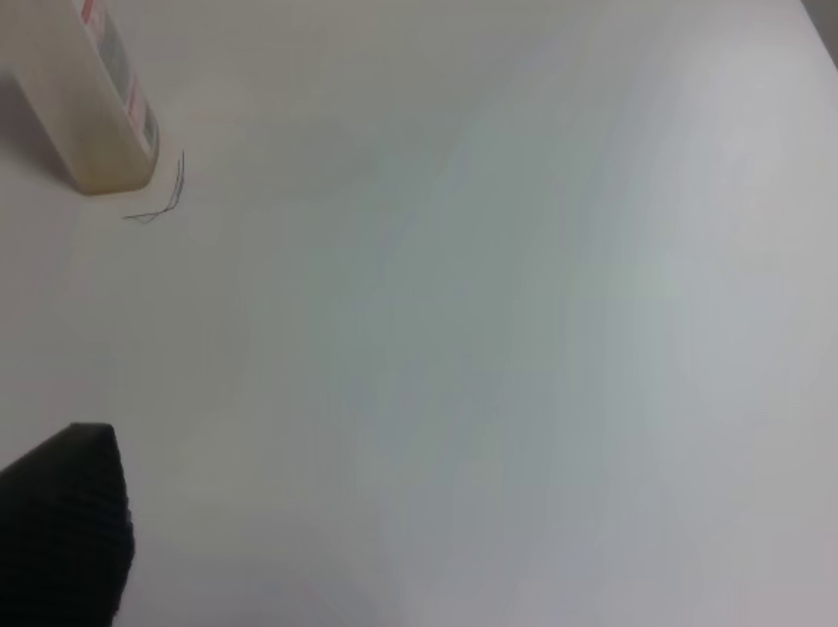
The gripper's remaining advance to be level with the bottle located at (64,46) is 31.1 cm.
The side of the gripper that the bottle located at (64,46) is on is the left.
